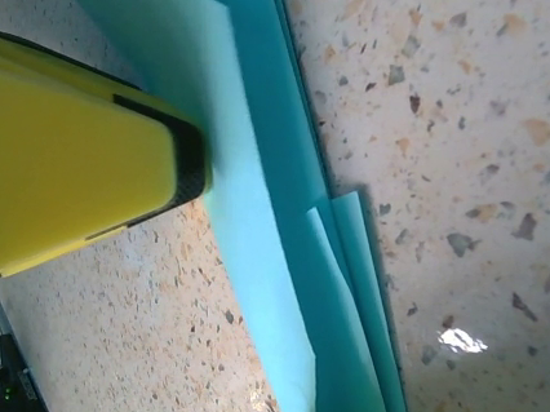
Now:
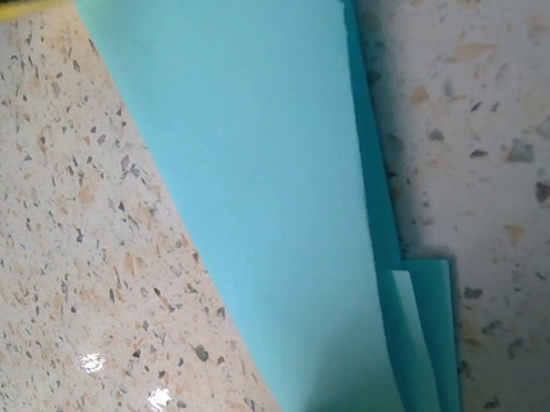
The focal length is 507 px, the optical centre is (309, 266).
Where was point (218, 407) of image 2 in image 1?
[243, 363]
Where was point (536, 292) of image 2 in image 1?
[425, 194]
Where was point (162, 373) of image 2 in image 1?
[208, 342]
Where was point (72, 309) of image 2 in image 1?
[156, 300]
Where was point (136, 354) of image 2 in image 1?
[193, 329]
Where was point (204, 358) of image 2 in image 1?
[231, 320]
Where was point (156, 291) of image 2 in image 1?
[200, 269]
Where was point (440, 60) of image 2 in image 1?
[337, 20]
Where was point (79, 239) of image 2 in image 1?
[156, 240]
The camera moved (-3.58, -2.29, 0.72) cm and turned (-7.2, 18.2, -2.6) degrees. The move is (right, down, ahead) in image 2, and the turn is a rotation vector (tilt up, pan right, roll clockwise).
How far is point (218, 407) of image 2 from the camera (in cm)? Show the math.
In image 1: (243, 363)
Lens distortion: small
With the camera's turn undone = (243, 363) rotated by (7.2, -18.2, 2.6) degrees = (65, 297)
Shift in x = 65 - 218 = -153 px
Pixels from centre = 65 - 309 = -244 px
Depth = (focal length × move right - pixels from centre × move ahead) / shift = (507 × (-3.58) - (-244) × 0.72) / (-153) = (-1815.06 - (-175.68)) / (-153) = -1639.38 / (-153) = 10.7 cm
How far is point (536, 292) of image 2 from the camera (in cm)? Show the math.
In image 1: (425, 194)
Lens distortion: small
With the camera's turn undone = (425, 194) rotated by (7.2, -18.2, 2.6) degrees = (267, 131)
Shift in x = 267 - 536 = -269 px
Pixels from centre = 267 - 309 = -42 px
Depth = (focal length × move right - pixels from centre × move ahead) / shift = (507 × (-3.58) - (-42) × 0.72) / (-269) = (-1815.06 - (-30.24)) / (-269) = -1784.82 / (-269) = 6.6 cm
